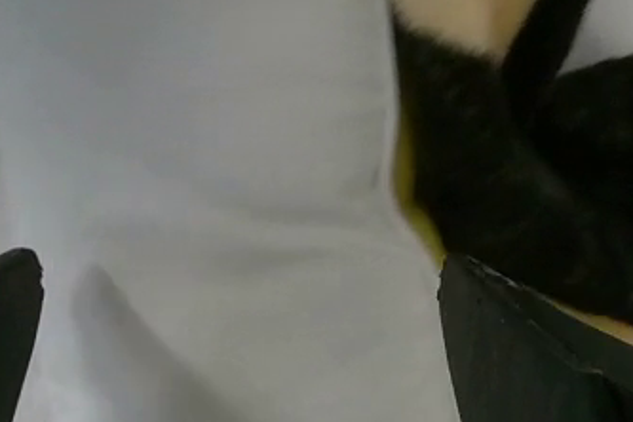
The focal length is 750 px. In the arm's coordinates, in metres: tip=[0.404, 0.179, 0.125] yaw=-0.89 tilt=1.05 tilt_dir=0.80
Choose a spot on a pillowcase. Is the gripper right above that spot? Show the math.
Pillowcase: pixel (230, 103)
Going straight down, the gripper lands at: (258, 272)
Error right in the picture ≈ -0.006 m
Error up in the picture ≈ 0.038 m
Picture right, in the arm's axes = (cos(yaw), sin(yaw)) = (cos(-0.89), sin(-0.89)) = (0.629, -0.777)
Picture up, in the arm's axes = (-sin(yaw), cos(yaw)) = (0.777, 0.629)
Move = error right · picture right + error up · picture up = -0.006 · (0.629, -0.777) + 0.038 · (0.777, 0.629) = (0.026, 0.029) m
Target = tip + move = (0.404, 0.179) + (0.026, 0.029) = (0.430, 0.208) m
Distance to move = √(0.026² + 0.029²) = 0.039 m
Lined up (within 0.02 m)? 0.039 ≥ 0.02, so no
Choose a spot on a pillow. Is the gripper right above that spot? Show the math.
Pillow: pixel (156, 105)
Going straight down, the gripper lands at: (258, 272)
Error right in the picture ≈ -0.023 m
Error up in the picture ≈ 0.038 m
Picture right, in the arm's axes = (cos(yaw), sin(yaw)) = (cos(-0.89), sin(-0.89)) = (0.629, -0.777)
Picture up, in the arm's axes = (-sin(yaw), cos(yaw)) = (0.777, 0.629)
Move = error right · picture right + error up · picture up = -0.023 · (0.629, -0.777) + 0.038 · (0.777, 0.629) = (0.015, 0.042) m
Target = tip + move = (0.404, 0.179) + (0.015, 0.042) = (0.419, 0.221) m
Distance to move = √(0.015² + 0.042²) = 0.045 m
Lined up (within 0.02 m)? 0.045 ≥ 0.02, so no
